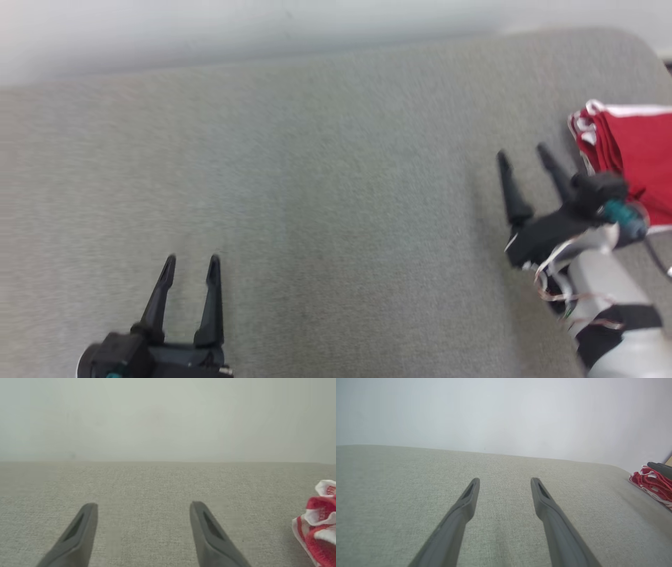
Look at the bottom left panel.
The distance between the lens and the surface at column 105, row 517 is 0.217 m.
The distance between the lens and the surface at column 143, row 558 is 0.186 m.
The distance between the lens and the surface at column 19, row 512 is 0.207 m.
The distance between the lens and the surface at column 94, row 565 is 0.175 m.
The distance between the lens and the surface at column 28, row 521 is 0.201 m.
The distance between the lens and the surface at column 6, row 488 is 0.235 m.
